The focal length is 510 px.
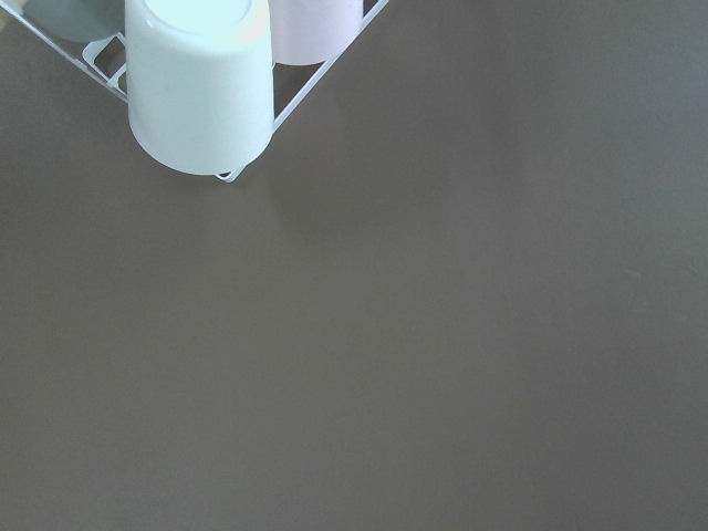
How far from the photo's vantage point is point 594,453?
37.5cm

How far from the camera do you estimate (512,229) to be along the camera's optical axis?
0.371 meters

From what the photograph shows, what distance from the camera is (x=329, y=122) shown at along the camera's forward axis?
367 mm

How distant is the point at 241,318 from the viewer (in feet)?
1.212

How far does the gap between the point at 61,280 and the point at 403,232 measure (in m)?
0.247

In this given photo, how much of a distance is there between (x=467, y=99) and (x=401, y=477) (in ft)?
0.909

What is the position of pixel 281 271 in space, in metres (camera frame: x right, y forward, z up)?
(-0.052, 0.369, -0.002)

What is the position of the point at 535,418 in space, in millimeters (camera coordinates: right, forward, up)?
(132, 374, -109)

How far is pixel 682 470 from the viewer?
376mm

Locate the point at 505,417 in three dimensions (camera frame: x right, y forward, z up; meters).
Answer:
(0.109, 0.374, -0.108)

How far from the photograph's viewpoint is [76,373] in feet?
1.209

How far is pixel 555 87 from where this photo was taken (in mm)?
369

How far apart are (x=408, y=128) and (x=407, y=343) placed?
15.4cm

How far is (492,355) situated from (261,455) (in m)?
0.182

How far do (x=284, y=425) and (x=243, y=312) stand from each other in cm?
8.7

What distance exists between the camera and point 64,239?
366 millimetres

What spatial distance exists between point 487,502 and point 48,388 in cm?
32.8

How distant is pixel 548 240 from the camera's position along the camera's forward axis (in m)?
0.371
